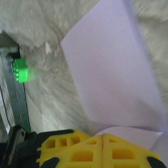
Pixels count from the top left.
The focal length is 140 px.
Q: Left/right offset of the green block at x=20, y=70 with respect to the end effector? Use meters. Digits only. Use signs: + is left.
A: 0.181
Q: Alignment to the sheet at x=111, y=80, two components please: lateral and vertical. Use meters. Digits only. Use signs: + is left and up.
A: -0.008, 0.025
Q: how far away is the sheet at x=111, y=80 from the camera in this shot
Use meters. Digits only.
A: 0.124
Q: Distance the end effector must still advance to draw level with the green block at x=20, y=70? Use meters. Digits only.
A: 0.235
